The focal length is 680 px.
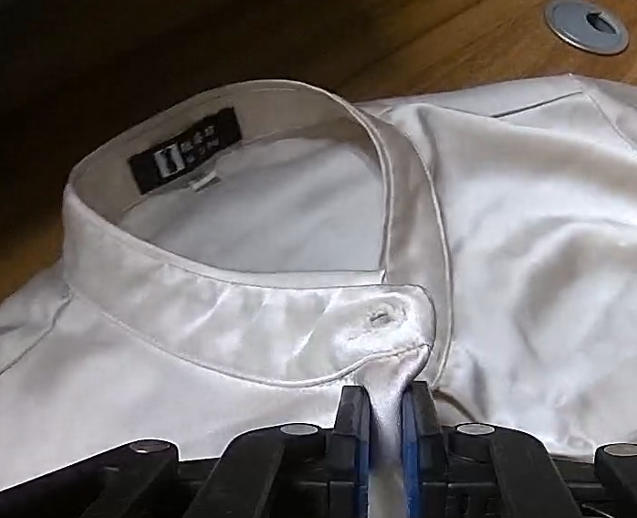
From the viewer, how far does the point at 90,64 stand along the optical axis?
329mm

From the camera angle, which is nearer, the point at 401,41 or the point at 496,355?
the point at 496,355

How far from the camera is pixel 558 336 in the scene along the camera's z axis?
0.834 feet

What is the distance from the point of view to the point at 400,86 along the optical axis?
0.339 meters

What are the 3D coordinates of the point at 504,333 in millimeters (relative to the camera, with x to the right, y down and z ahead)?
(70, 29, 254)

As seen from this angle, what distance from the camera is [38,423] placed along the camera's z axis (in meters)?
0.220

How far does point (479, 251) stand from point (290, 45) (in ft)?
0.515

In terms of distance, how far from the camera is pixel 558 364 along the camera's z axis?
247mm

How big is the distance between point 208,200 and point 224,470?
201mm

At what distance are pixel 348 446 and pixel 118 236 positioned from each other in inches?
5.59

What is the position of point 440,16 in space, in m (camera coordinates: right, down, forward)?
(0.069, -0.141, 0.379)

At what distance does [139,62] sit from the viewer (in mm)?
336

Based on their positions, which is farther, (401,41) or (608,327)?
(401,41)

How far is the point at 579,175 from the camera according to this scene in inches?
11.86

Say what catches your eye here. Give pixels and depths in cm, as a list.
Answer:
- round metal cap [587,24]: 38.8 cm

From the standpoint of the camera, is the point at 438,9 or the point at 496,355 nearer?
the point at 496,355

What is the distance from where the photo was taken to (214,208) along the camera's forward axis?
0.279 meters
